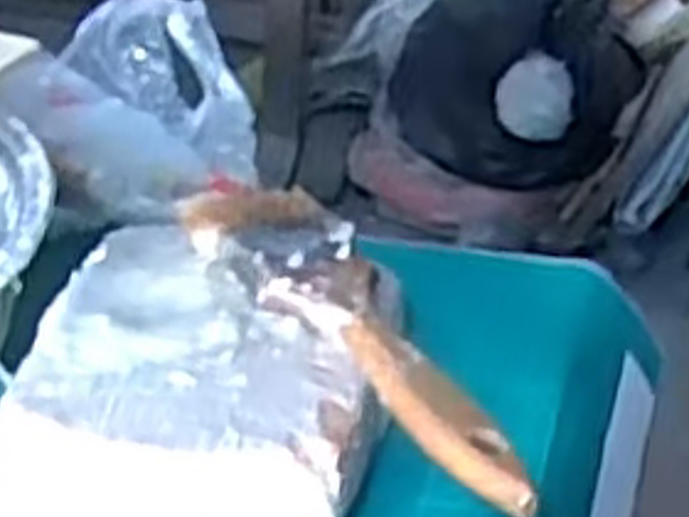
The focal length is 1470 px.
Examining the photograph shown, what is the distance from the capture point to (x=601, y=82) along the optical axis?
6.041 ft

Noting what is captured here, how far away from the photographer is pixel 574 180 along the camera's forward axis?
6.011ft

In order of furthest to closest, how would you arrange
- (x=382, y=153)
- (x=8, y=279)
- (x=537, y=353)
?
1. (x=382, y=153)
2. (x=537, y=353)
3. (x=8, y=279)

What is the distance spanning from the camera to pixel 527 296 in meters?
0.62

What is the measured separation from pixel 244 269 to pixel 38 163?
0.10 m

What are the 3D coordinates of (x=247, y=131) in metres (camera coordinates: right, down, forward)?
(-0.046, -0.059, 0.696)

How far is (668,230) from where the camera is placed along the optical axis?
186.3 centimetres

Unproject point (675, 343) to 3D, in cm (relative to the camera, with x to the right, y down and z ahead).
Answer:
(35.6, 9.3, 162.7)

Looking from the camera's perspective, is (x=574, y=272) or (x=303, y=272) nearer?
(x=303, y=272)

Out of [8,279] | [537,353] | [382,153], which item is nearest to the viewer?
[8,279]

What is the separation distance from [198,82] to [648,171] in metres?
1.07

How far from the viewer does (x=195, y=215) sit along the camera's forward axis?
53.1 cm

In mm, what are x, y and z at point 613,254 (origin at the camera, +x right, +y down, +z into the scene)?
(323, -3, 1821)

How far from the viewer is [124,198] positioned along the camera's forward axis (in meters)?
0.66

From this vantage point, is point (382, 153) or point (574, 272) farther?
point (382, 153)

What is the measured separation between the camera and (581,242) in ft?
6.03

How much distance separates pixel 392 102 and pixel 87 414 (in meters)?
1.57

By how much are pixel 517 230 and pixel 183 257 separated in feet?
4.50

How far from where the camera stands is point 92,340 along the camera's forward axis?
19.33 inches

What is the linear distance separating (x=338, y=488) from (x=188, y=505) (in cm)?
4.7

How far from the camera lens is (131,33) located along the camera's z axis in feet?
2.25

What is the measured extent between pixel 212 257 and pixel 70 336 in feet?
0.21
